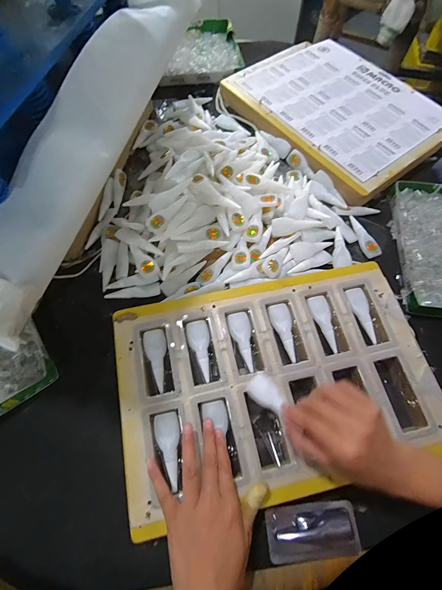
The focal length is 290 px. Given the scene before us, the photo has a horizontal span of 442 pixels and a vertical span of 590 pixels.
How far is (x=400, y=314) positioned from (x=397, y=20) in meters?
1.561

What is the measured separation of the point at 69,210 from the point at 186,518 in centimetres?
37.2

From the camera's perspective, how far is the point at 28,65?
1.233 feet

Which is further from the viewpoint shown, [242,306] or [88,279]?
[88,279]

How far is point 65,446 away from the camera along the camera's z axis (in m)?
0.450

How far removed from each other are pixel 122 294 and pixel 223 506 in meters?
0.315

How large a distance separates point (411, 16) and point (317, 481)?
1.832 m

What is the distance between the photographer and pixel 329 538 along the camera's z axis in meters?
0.348

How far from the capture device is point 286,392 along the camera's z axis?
387mm

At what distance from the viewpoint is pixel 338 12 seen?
4.707ft

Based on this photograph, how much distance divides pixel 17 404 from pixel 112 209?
13.54 inches

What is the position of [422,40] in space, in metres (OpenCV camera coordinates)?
(1.261, -1.598, 1.842)

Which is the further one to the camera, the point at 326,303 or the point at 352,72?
the point at 352,72

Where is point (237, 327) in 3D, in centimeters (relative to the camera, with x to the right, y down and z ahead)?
(2.4, 4.7, 42.6)

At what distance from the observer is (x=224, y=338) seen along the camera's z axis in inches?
16.27

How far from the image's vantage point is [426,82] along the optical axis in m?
1.915

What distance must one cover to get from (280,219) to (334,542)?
0.449m

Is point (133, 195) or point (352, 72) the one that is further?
point (352, 72)

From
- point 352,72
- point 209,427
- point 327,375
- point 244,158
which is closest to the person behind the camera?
point 209,427

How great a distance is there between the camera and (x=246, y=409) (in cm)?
37.9

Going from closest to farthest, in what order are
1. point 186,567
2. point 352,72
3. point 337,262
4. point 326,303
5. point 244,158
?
1. point 186,567
2. point 326,303
3. point 337,262
4. point 244,158
5. point 352,72

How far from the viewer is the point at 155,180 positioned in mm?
538

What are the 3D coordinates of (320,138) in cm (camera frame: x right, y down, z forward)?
(19.7, -30.9, 57.8)
